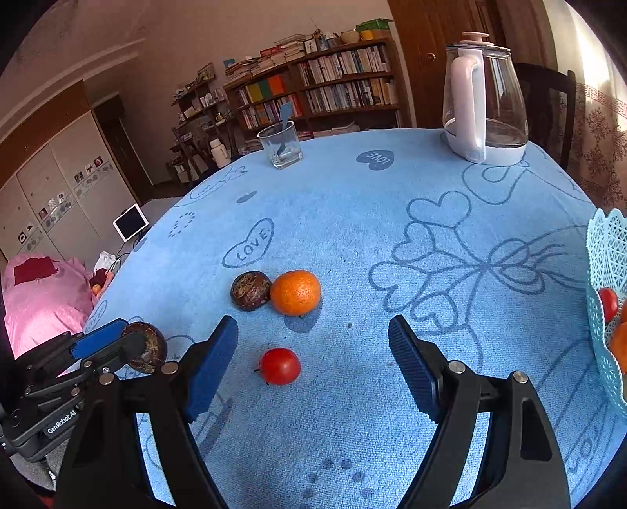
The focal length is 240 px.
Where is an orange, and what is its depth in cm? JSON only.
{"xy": [294, 292], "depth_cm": 17.6}
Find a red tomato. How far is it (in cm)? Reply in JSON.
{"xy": [279, 365], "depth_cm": 14.5}
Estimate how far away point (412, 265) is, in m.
0.193
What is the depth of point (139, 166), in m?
3.899
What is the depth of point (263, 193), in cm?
36.7
